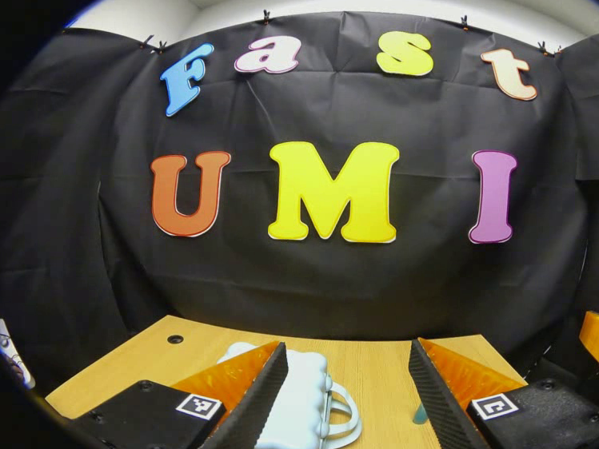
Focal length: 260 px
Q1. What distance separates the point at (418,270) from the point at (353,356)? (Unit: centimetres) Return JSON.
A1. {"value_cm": 30.7}

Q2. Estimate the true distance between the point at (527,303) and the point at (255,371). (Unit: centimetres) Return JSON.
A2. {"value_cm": 81.6}

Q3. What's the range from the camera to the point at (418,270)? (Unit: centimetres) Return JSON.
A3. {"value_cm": 57.9}

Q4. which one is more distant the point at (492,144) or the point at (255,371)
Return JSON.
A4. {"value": "point at (492,144)"}

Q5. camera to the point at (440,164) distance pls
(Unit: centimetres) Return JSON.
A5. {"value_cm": 54.8}

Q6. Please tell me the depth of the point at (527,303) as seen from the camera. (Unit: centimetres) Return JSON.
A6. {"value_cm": 49.3}

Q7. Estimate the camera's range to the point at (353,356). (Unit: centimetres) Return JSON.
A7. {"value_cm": 55.2}

